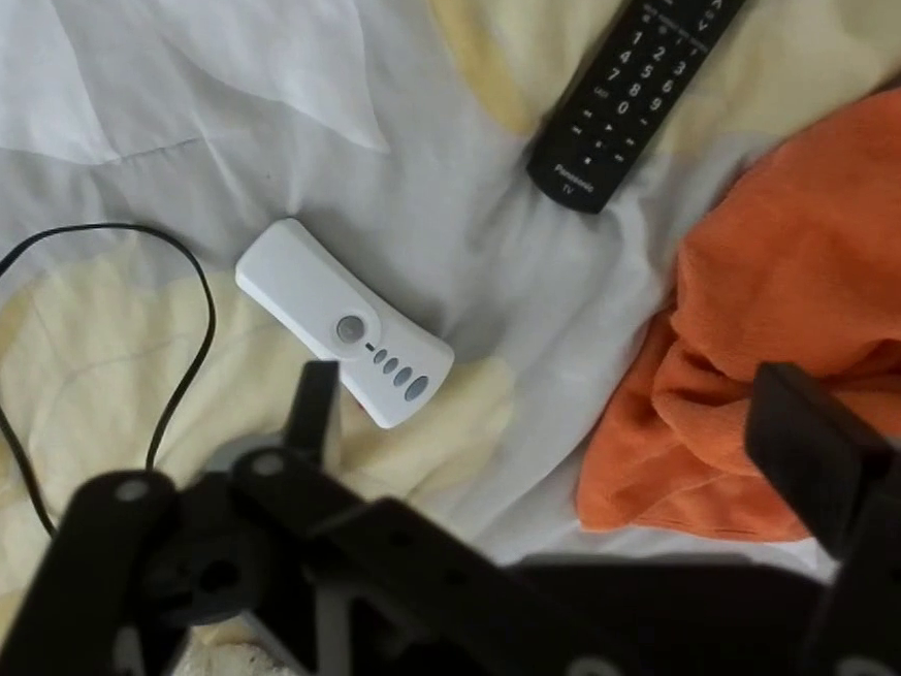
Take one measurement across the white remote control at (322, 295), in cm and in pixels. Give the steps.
True size ~ 12.9 cm
Edges: (262, 235), (427, 400)
Size in pixels = sqrt((427 - 262)**2 + (400 - 235)**2) = 233 px
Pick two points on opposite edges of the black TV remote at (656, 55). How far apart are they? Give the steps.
True size ~ 4.9 cm
Edges: (614, 26), (690, 78)
Size in pixels = sqrt((690 - 614)**2 + (78 - 26)**2) = 92 px
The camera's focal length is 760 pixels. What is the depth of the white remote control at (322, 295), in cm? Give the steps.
Distance from the camera = focal length * true size / size in pixels = 760 * 12.9 / 233 = 42.1 cm
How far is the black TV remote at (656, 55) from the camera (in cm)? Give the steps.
Distance from the camera = focal length * true size / size in pixels = 760 * 4.9 / 92 = 40.5 cm
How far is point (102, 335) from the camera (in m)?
0.427
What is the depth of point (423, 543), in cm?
9.0
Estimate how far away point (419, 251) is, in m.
0.428
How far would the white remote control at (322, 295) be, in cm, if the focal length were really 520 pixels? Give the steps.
Distance from the camera = focal length * true size / size in pixels = 520 * 12.9 / 233 = 28.8 cm
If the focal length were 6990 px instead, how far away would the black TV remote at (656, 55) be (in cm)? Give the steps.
Distance from the camera = focal length * true size / size in pixels = 6990 * 4.9 / 92 = 372.3 cm
